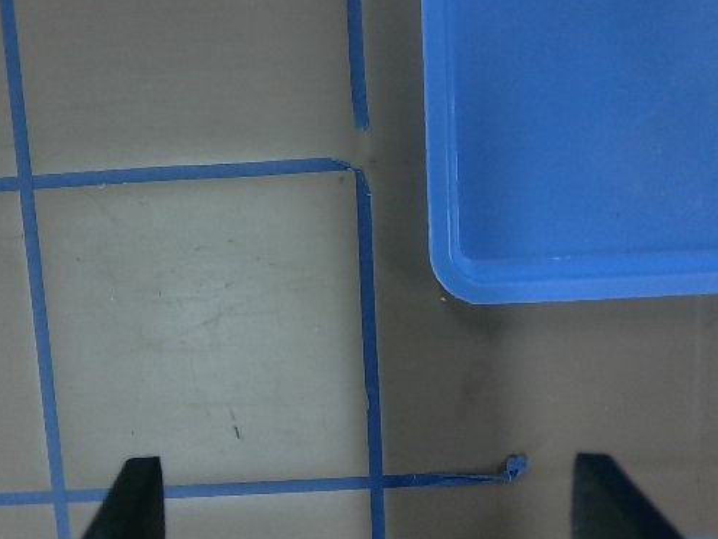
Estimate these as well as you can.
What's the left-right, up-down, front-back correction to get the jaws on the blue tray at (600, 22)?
Estimate: 18.1 centimetres right, 16.2 centimetres up and 31.8 centimetres forward.
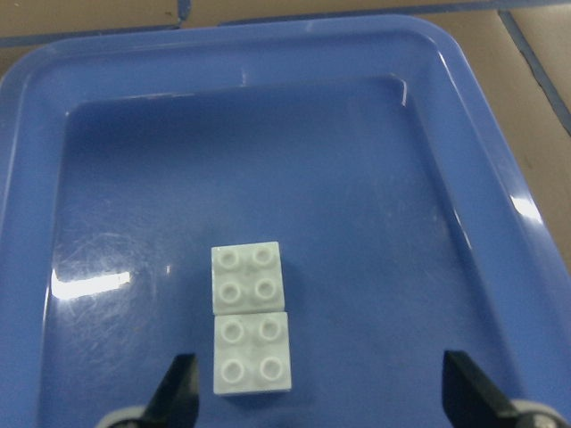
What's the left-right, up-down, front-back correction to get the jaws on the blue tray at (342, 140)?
Estimate: 2.1 centimetres right, 9.5 centimetres up and 10.1 centimetres forward.
